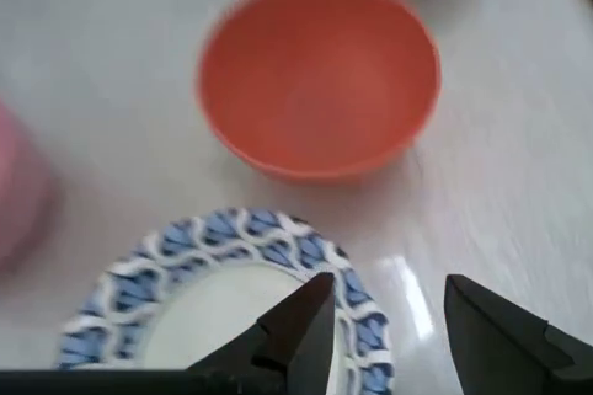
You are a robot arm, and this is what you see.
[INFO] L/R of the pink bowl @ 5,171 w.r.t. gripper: left
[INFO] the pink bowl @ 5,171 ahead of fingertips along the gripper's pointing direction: 6 inches
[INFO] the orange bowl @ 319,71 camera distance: 13 inches
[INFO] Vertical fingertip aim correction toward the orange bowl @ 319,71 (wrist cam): up
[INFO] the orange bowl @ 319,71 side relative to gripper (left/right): left
